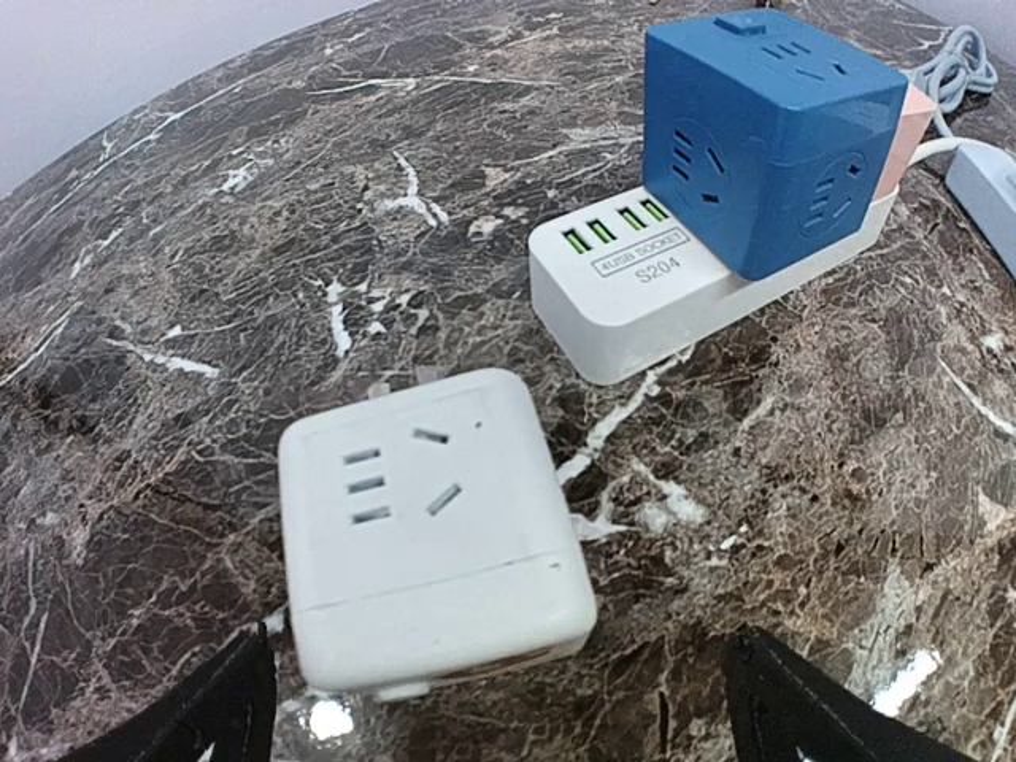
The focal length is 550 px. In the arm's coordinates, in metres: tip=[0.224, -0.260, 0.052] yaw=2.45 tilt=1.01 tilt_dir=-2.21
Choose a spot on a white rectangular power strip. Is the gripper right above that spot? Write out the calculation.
White rectangular power strip: pixel (627, 294)
Spot straight below the gripper: (507, 671)
Offset right in the image ≈ 0.036 m
Offset up in the image ≈ 0.100 m
Image right, in the arm's axes = (cos(yaw), sin(yaw)) = (cos(2.45), sin(2.45)) = (-0.770, 0.638)
Image up, in the arm's axes = (-sin(yaw), cos(yaw)) = (-0.638, -0.770)
Move = offset right × image right + offset up × image up = 0.036 × (-0.770, 0.638) + 0.100 × (-0.638, -0.770) = (-0.092, -0.054) m
New position = tip + move = (0.224, -0.260) + (-0.092, -0.054) = (0.132, -0.314) m
Length of the move = √((-0.092)² + (-0.054)²) = 0.107 m
Lined up (within 0.02 m)? 0.107 ≥ 0.02, so no
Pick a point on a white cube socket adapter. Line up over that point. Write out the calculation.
White cube socket adapter: pixel (421, 532)
Spot straight below the gripper: (507, 671)
Offset right in the image ≈ -0.013 m
Offset up in the image ≈ 0.024 m
Image right, in the arm's axes = (cos(yaw), sin(yaw)) = (cos(2.45), sin(2.45)) = (-0.770, 0.638)
Image up, in the arm's axes = (-sin(yaw), cos(yaw)) = (-0.638, -0.770)
Move = offset right × image right + offset up × image up = -0.013 × (-0.770, 0.638) + 0.024 × (-0.638, -0.770) = (-0.005, -0.027) m
New position = tip + move = (0.224, -0.260) + (-0.005, -0.027) = (0.219, -0.287) m
Length of the move = √((-0.005)² + (-0.027)²) = 0.027 m
Lined up before the move (within 0.02 m)? 0.027 ≥ 0.02, so no
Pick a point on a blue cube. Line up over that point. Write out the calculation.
Blue cube: pixel (770, 135)
Spot straight below the gripper: (507, 671)
Offset right in the image ≈ 0.069 m
Offset up in the image ≈ 0.102 m
Image right, in the arm's axes = (cos(yaw), sin(yaw)) = (cos(2.45), sin(2.45)) = (-0.770, 0.638)
Image up, in the arm's axes = (-sin(yaw), cos(yaw)) = (-0.638, -0.770)
Move = offset right × image right + offset up × image up = 0.069 × (-0.770, 0.638) + 0.102 × (-0.638, -0.770) = (-0.118, -0.035) m
New position = tip + move = (0.224, -0.260) + (-0.118, -0.035) = (0.106, -0.295) m
Length of the move = √((-0.118)² + (-0.035)²) = 0.123 m
Lined up before the move (within 0.02 m)? 0.123 ≥ 0.02, so no
